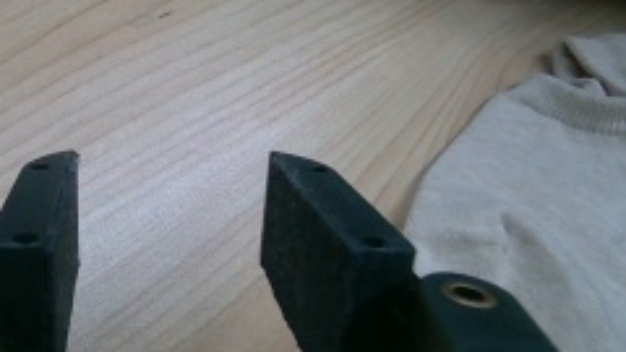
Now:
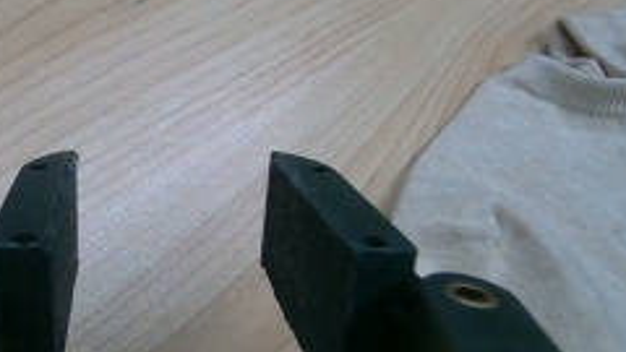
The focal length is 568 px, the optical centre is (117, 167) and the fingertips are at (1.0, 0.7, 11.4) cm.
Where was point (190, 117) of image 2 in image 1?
[212, 126]
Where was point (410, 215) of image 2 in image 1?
[423, 221]
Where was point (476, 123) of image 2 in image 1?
[484, 137]
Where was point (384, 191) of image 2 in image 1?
[397, 199]
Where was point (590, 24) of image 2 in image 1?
[592, 47]
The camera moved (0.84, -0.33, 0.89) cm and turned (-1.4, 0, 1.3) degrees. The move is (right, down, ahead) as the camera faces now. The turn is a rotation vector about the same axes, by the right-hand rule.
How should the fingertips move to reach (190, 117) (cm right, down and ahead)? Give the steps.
Same point in image 1: (212, 126)
Lens distortion: small
Corrected for the turn = (212, 126) rotated by (1.4, 0, -1.3) degrees = (211, 110)
Parallax in x = 211 − 190 = 21 px
Pixels from centre = 211 − 117 = 94 px
Depth = (focal length × move right − pixels from centre × move ahead) ÷ parallax = (568 × 0.84 − 94 × 0.89) ÷ 21 = (477.12 − 83.66) ÷ 21 = 393.46 ÷ 21 = 18.7 cm
Right of the camera = (x − centre x) × depth ÷ focal length = (190 − 117) × 18.7 ÷ 568 = 2.4 cm
Down from the camera = (y − centre y) × depth ÷ focal length = (117 − 167) × 18.7 ÷ 568 = -1.6 cm
From the fingertips = (right, down, depth) − fingertips = (2.4, -1.6, 18.7) − (1.0, 0.7, 11.4) = (1.4, -2.3, 7.3) cm
Between the fingers? no
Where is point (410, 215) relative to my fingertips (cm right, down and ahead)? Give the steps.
Same point in image 1: (423, 221)
Lens distortion: small, but the parallax is too slight for a reliable depth
Estimated depth ≈ 15.9 cm
Right of the camera = (x − centre x) × depth ÷ focal length = (410 − 117) × 15.9 ÷ 568 = 8.2 cm
Down from the camera = (y − centre y) × depth ÷ focal length = (215 − 167) × 15.9 ÷ 568 = 1.3 cm
From the fingertips = (right, down, depth) − fingertips = (8.2, 1.3, 15.9) − (1.0, 0.7, 11.4) = (7.2, 0.6, 4.5) cm
Between the fingers? no
